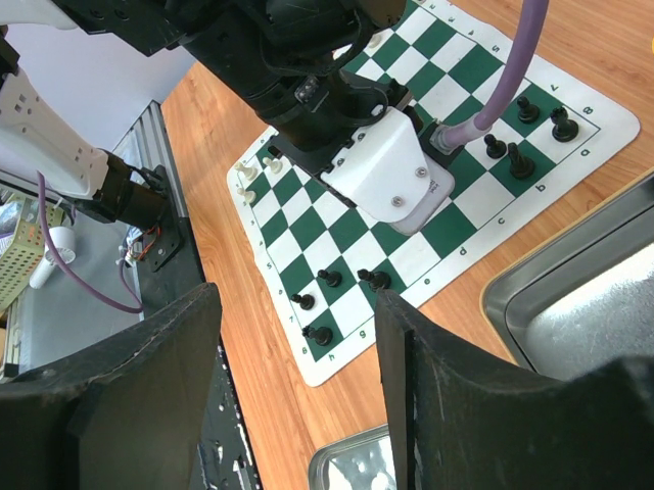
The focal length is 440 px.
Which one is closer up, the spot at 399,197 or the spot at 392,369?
the spot at 392,369
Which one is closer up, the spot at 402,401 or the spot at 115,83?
the spot at 402,401
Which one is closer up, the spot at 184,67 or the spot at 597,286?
the spot at 597,286
